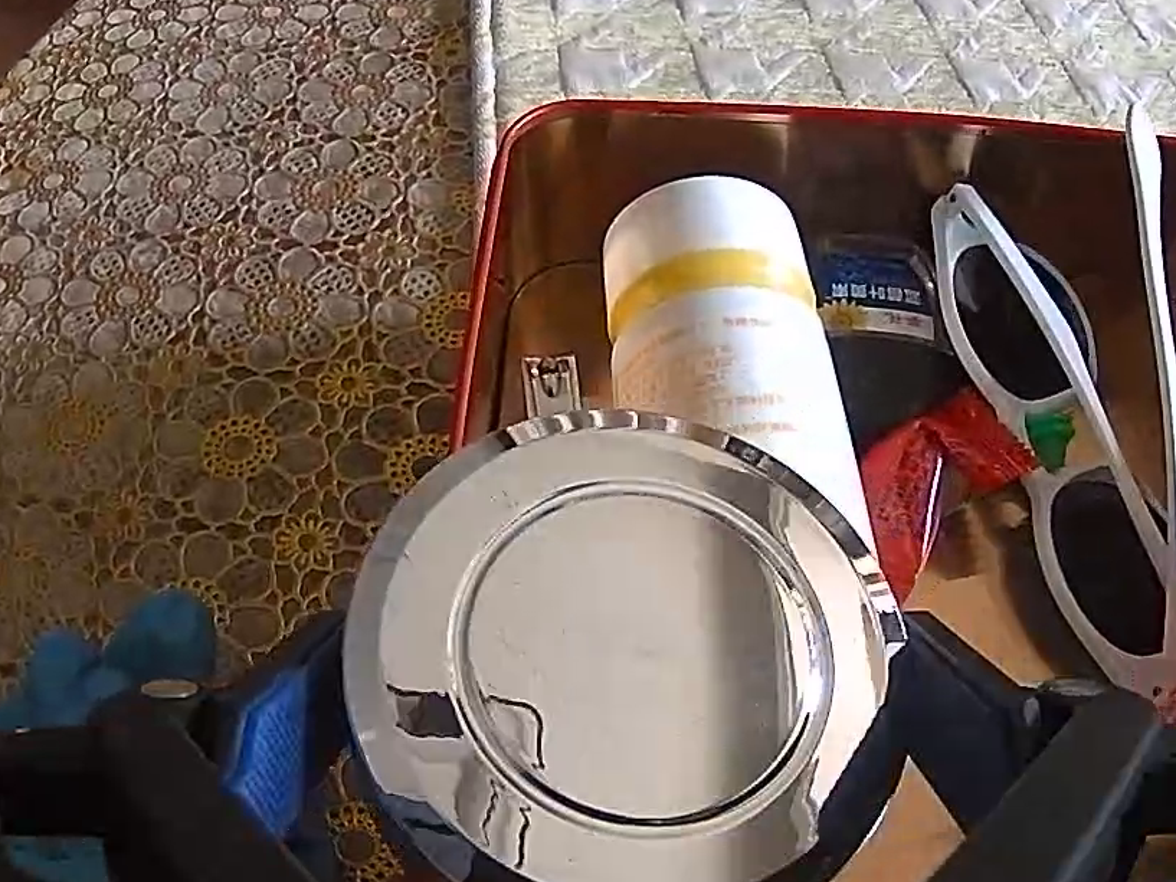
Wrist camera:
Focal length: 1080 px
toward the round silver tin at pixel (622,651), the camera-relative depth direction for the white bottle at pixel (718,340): closer
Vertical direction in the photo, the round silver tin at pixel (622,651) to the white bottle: up.
